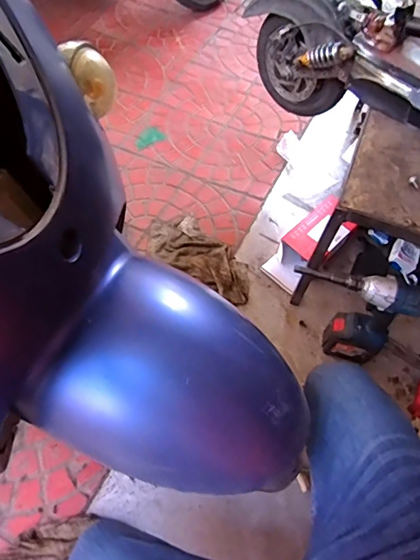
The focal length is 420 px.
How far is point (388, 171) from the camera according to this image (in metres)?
0.819

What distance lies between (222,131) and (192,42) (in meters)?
0.498

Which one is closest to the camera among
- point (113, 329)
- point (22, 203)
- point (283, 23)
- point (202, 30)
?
point (22, 203)

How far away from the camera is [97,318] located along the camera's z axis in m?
0.408

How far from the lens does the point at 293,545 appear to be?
79.1cm

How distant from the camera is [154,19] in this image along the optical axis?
1.736m

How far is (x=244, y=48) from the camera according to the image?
5.510 feet

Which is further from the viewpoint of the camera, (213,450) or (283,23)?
(283,23)

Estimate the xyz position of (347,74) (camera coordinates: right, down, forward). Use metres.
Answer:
(0.289, -0.427, 0.919)

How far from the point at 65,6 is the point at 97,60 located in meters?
1.499

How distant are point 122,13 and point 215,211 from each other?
1058 mm

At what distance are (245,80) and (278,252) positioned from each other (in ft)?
2.542

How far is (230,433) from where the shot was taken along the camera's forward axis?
0.412 metres

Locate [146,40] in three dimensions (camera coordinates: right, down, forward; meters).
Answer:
(-0.237, -0.891, 1.682)

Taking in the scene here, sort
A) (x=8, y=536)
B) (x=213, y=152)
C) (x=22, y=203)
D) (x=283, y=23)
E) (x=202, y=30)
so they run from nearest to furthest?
(x=22, y=203), (x=8, y=536), (x=283, y=23), (x=213, y=152), (x=202, y=30)

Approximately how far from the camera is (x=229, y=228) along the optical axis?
118.5 cm

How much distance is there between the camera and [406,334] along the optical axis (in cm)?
107.3

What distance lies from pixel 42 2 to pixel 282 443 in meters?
1.725

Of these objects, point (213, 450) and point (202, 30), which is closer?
point (213, 450)

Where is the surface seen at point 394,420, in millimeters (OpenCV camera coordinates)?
(284, 218, 632)

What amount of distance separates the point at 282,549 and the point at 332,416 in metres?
0.338

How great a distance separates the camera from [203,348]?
0.413 metres

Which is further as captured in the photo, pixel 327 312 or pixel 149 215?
pixel 149 215
